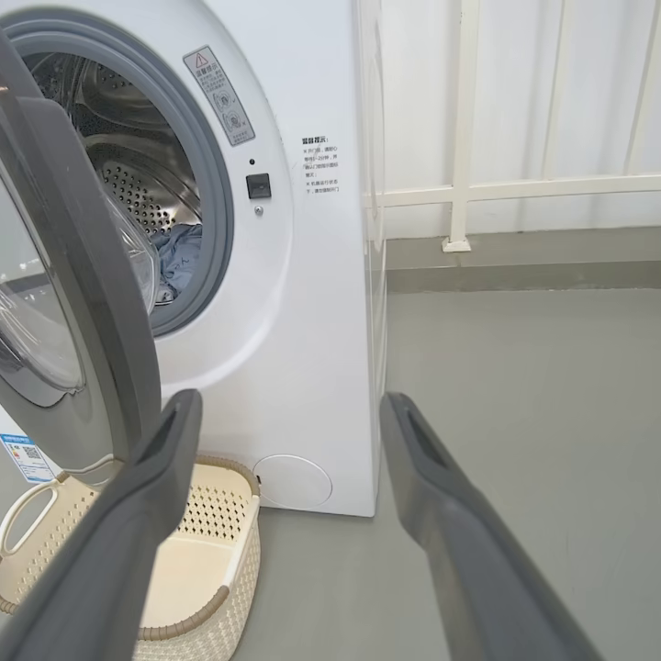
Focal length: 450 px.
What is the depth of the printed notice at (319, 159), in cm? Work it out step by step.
True span ≈ 4.4 cm
Opposite edges: (319, 136), (321, 192)
Apparent span = √((321 - 319)² + (192 - 136)²) = 56 px
Depth = focal length × true span / apparent span = 450 × 4.4 / 56 = 35.4 cm
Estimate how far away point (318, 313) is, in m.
0.44
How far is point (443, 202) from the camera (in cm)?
108.5
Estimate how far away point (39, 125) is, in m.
0.20
